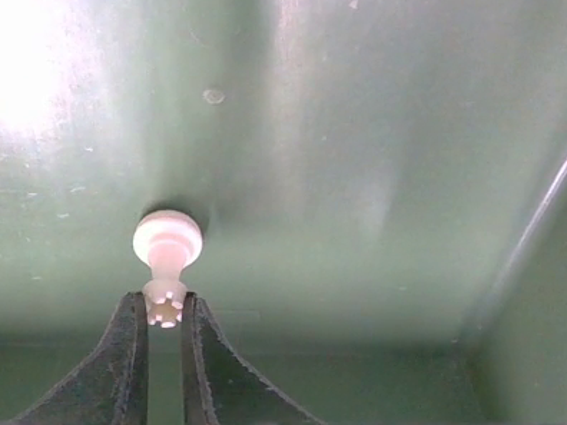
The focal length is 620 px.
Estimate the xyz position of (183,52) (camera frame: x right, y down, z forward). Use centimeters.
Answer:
(-2.1, -3.4, 13.0)

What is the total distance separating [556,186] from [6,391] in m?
0.16

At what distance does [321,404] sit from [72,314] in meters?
0.08

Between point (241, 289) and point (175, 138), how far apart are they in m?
0.06

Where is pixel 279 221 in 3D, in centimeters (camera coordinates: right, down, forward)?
(-0.2, 0.2, 16.5)

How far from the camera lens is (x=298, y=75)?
0.14 metres

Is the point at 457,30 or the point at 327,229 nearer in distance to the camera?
the point at 457,30

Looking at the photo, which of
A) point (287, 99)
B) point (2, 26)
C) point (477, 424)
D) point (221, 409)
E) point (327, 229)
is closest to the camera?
point (221, 409)

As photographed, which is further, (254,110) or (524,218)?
(524,218)

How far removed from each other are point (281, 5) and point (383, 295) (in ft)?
0.31

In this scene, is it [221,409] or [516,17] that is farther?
[516,17]

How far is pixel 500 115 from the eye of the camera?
151mm

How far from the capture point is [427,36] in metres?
0.14

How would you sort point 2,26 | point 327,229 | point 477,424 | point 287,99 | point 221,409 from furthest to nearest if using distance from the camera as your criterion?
point 477,424 > point 327,229 > point 287,99 > point 2,26 > point 221,409

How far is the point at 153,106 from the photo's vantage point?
0.451 ft

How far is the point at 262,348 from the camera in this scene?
0.656 feet

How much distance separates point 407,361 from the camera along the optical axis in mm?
211

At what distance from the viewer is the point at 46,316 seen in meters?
0.18

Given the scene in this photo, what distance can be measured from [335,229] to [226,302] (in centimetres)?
4.0

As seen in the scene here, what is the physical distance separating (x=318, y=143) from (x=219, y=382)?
75 mm

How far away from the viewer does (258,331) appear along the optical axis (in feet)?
0.64

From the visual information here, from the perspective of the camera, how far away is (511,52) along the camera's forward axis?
141mm

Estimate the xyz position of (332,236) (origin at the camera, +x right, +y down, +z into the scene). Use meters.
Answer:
(0.013, 0.007, 0.171)
